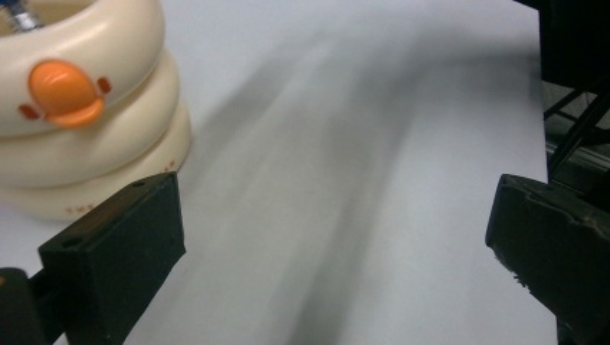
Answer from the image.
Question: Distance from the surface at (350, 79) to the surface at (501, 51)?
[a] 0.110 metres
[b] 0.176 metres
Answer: [b] 0.176 metres

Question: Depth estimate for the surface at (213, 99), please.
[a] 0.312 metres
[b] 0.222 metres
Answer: [b] 0.222 metres

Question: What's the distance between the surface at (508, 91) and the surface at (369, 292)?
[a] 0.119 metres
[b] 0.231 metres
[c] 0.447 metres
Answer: [b] 0.231 metres

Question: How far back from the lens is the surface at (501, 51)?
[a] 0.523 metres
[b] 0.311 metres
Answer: [b] 0.311 metres

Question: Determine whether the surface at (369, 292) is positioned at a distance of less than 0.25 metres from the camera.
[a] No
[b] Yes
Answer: [b] Yes

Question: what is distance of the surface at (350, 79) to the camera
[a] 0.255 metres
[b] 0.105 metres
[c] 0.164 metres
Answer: [a] 0.255 metres

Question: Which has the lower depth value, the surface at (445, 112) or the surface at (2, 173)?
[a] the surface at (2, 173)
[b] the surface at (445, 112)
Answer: [a] the surface at (2, 173)

